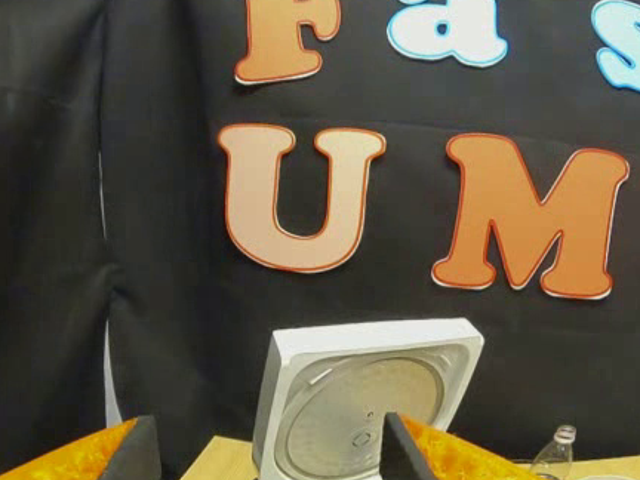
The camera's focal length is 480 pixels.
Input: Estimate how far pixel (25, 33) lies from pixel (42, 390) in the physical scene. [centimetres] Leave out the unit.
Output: 78
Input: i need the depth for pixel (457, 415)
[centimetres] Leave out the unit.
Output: 87
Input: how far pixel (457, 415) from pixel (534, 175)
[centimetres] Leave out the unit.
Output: 55
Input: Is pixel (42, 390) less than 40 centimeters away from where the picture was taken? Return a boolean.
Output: false
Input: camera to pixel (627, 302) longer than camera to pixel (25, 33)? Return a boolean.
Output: true
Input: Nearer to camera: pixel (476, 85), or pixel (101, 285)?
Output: pixel (476, 85)
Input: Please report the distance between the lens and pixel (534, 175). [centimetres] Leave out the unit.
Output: 81
